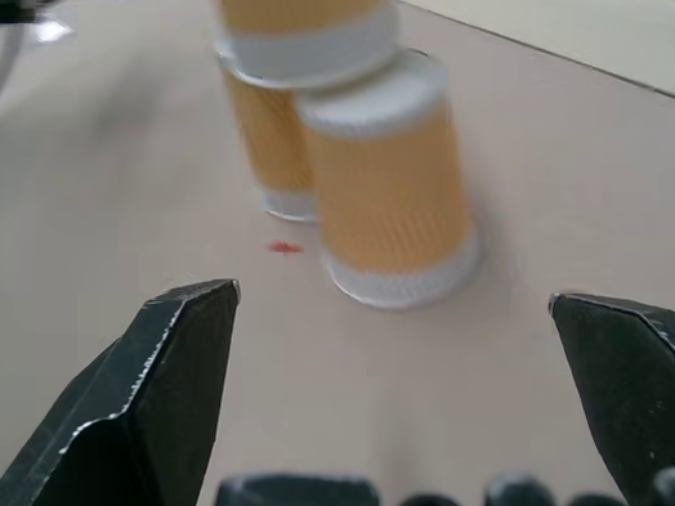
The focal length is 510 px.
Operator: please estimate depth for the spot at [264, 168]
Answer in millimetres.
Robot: 253 millimeters.
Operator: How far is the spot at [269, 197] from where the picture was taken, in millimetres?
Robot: 267 millimeters.
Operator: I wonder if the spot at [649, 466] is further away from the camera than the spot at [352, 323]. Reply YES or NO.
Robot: NO.
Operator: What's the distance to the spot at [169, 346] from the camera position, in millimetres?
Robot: 68 millimeters.
